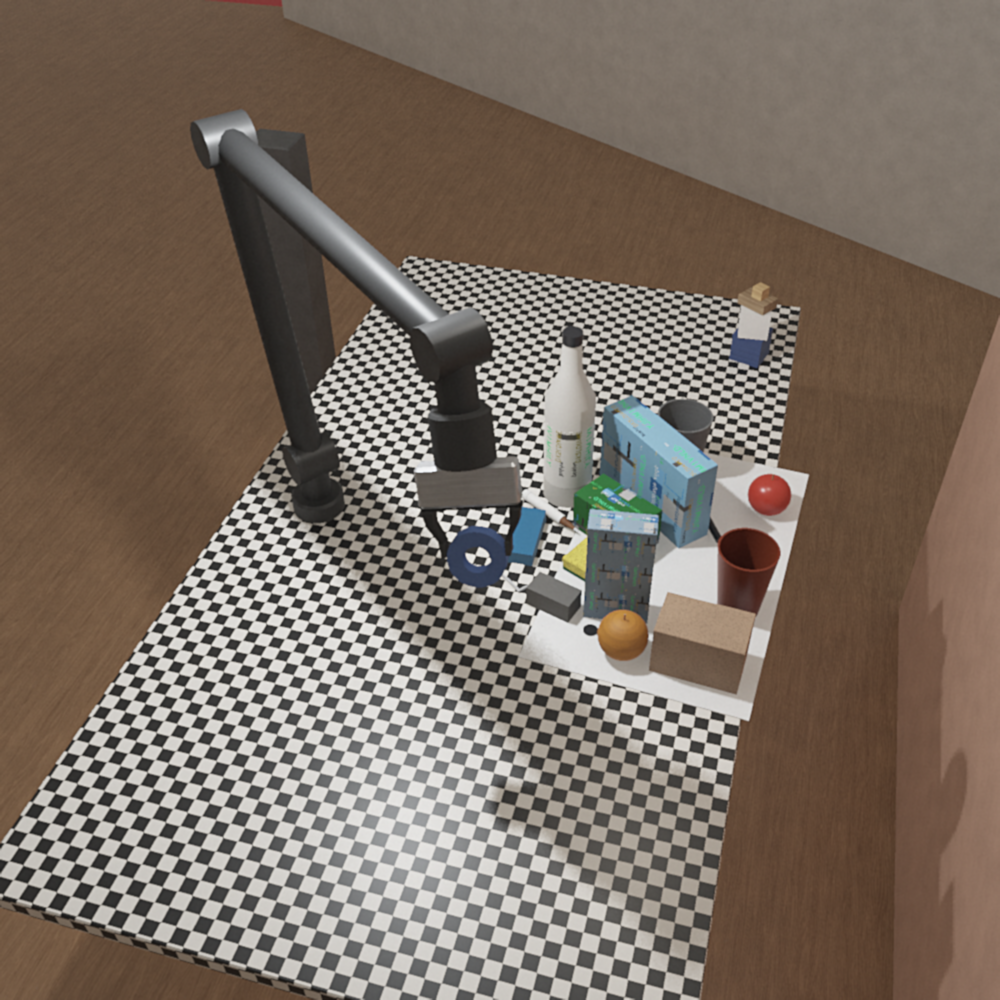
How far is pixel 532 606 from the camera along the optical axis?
153.8cm

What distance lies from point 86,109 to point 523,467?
159.38 inches

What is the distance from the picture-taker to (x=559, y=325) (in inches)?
82.05

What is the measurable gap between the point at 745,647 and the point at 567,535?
0.372 meters

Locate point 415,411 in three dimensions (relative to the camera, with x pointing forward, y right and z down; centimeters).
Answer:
(188.7, -14.8, -15.5)

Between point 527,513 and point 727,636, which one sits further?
point 527,513

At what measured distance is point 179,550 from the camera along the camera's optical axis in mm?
2759

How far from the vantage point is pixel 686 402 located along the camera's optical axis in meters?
1.710

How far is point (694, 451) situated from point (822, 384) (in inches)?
72.22

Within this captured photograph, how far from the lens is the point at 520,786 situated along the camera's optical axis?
4.334 ft

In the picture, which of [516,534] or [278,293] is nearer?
[278,293]

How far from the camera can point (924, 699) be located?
6.844 ft

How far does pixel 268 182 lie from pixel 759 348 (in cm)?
98.6

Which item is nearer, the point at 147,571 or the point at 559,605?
the point at 559,605

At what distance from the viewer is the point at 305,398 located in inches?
61.88

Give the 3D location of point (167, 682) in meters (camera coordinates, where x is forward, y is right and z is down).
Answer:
(1.449, -0.446, 0.245)

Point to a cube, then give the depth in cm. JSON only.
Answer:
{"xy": [753, 324], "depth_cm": 192.0}

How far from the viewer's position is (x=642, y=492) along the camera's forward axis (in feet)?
5.417
